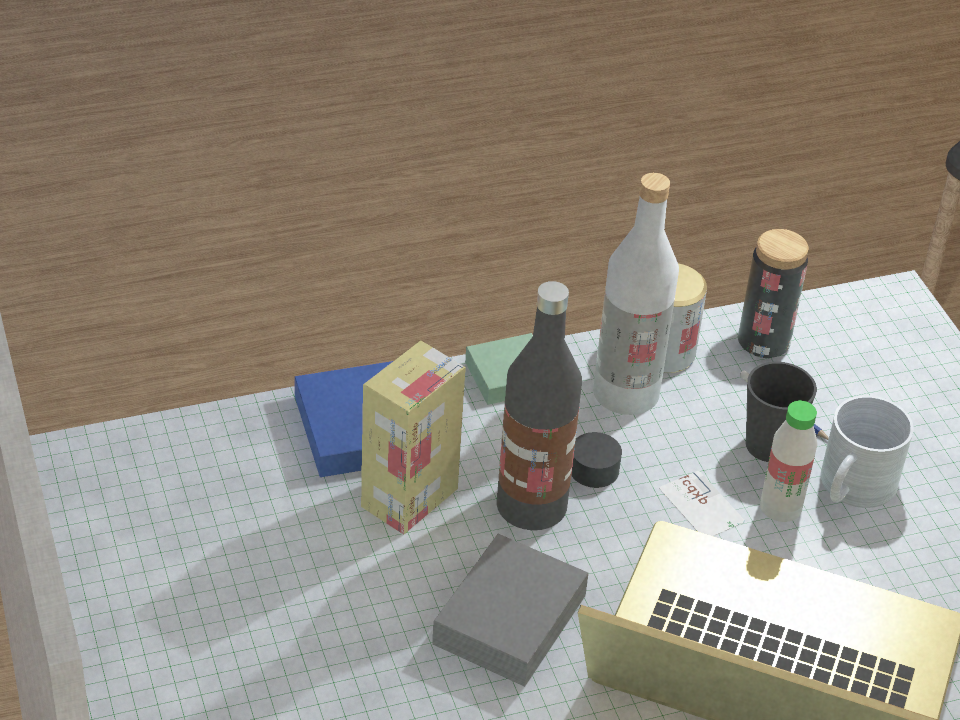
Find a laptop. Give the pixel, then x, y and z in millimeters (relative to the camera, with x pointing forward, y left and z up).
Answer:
(769,630), at (2023, -291, -272)

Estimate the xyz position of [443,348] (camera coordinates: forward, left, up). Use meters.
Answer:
(3.570, 0.065, 0.020)

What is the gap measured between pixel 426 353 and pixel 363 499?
0.603ft

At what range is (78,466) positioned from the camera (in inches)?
84.97

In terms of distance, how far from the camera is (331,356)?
3540 millimetres

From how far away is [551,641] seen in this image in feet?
6.564

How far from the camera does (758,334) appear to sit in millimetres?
2313

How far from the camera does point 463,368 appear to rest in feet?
6.686

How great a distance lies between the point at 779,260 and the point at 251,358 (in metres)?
1.486

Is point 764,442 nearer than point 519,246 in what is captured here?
Yes

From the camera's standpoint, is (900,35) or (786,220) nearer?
(786,220)

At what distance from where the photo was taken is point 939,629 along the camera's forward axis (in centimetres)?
203.7

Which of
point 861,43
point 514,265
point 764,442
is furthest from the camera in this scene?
point 861,43

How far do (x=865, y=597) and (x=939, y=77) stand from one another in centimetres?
243.5

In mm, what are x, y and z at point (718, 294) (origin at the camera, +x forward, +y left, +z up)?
(3716, -440, 121)

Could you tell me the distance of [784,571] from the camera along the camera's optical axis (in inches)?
82.04

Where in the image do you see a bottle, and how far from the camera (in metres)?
(540,420), 2.014 metres

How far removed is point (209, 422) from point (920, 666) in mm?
803

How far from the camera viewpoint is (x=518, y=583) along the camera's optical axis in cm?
202.0
